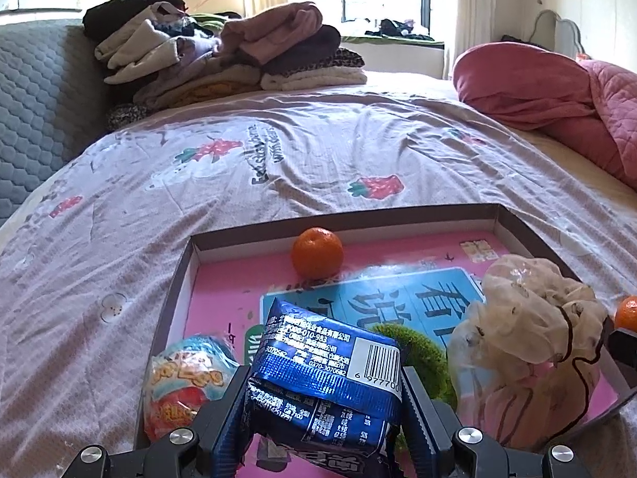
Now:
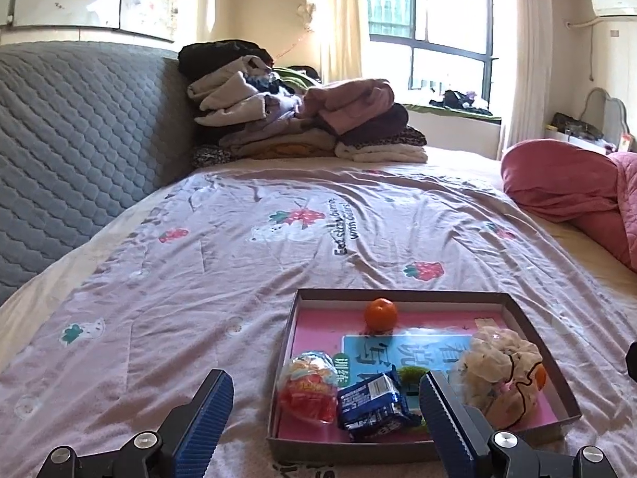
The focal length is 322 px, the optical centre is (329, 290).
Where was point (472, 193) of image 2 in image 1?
[423, 103]
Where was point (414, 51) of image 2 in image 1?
out of view
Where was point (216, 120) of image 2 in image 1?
[127, 75]
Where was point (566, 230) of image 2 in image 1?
[540, 138]
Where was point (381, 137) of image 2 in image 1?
[311, 62]
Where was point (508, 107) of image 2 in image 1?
[451, 32]
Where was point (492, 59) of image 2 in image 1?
out of view
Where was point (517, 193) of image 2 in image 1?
[477, 101]
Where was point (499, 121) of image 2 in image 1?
[442, 46]
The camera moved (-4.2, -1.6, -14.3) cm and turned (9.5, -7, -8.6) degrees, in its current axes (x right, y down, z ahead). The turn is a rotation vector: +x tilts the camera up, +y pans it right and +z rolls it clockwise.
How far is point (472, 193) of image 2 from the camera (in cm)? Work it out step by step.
In image 1: (423, 103)
Lens distortion: too large to triangulate
Depth ≈ 81.5 cm
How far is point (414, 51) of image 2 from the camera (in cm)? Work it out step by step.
In image 1: out of view, so can't triangulate
Depth ≈ 264.1 cm
